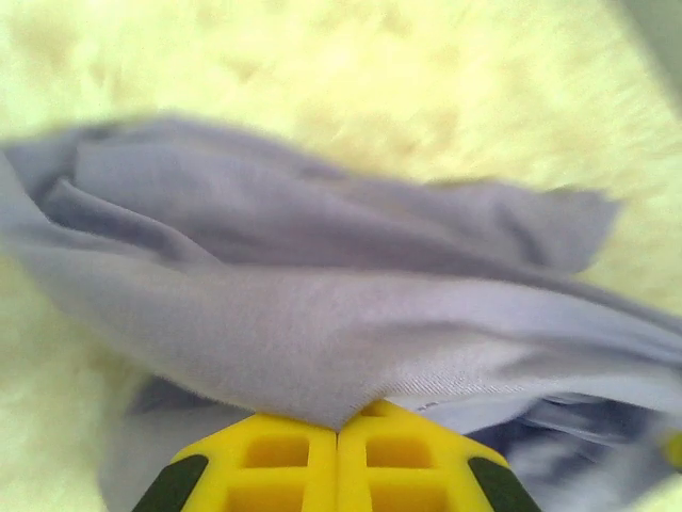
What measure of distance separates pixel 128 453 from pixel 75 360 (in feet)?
0.191

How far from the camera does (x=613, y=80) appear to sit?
0.466 metres

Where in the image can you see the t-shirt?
(320, 341)

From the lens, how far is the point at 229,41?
32.1 cm

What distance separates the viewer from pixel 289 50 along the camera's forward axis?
33.6 cm

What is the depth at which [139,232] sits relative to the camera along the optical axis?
23.3 centimetres

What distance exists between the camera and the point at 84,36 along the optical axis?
28.4 centimetres

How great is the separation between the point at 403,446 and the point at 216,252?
7.76 inches

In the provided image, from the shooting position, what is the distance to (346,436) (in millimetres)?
71

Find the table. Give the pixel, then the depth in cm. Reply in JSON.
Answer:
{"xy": [320, 52], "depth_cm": 34.5}

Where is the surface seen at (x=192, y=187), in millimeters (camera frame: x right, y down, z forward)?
(-86, -44, 254)

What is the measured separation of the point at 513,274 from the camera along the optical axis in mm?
289

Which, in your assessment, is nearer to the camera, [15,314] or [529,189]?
[15,314]

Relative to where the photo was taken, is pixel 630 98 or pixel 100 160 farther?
pixel 630 98

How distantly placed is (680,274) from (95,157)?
503mm

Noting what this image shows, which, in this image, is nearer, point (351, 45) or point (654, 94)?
point (351, 45)

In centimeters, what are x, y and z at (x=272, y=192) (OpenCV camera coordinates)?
(-3.9, -4.2, 26.6)

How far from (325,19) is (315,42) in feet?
0.096

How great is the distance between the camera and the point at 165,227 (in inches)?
9.22
